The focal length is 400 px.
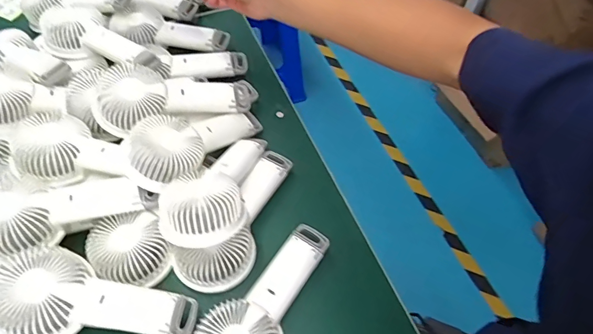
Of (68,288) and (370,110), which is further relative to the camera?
(370,110)

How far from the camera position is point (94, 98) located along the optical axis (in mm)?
468

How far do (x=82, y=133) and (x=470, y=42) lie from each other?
434mm

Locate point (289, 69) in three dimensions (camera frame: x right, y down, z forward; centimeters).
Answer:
(-2.3, -34.0, 140.6)

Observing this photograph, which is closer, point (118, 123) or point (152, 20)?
point (118, 123)

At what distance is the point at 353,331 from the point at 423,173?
0.962m

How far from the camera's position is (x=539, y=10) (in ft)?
3.356

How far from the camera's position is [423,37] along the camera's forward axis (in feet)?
1.412

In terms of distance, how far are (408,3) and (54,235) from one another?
0.448 m

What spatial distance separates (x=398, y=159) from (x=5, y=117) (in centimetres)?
113.3

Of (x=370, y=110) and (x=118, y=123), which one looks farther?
(x=370, y=110)

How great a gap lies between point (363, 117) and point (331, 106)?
0.127 meters

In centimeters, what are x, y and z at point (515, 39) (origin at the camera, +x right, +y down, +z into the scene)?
(21.3, -12.4, 39.1)

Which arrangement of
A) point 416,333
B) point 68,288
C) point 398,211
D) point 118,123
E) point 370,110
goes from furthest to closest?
point 370,110 > point 398,211 > point 118,123 > point 416,333 > point 68,288

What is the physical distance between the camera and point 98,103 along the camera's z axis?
463 millimetres

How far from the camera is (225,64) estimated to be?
1.893 ft

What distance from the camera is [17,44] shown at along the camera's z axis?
547 mm

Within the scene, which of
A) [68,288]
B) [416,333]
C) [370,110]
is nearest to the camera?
[68,288]

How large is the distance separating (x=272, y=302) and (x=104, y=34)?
1.379ft

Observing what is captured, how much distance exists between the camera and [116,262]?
1.340 feet

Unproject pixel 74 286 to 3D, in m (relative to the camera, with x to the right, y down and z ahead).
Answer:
(-0.201, 0.108, 0.364)

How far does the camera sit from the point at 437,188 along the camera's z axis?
1.267 meters

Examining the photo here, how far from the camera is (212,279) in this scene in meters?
0.417
